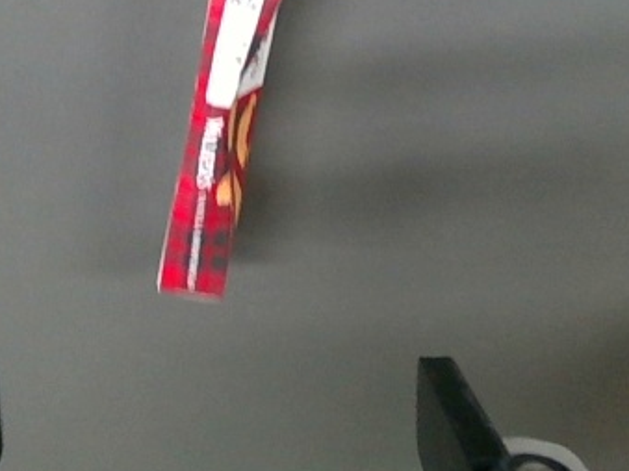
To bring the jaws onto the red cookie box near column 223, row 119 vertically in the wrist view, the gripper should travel 2 cm up.
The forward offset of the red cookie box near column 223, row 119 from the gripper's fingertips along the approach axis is 26 cm.
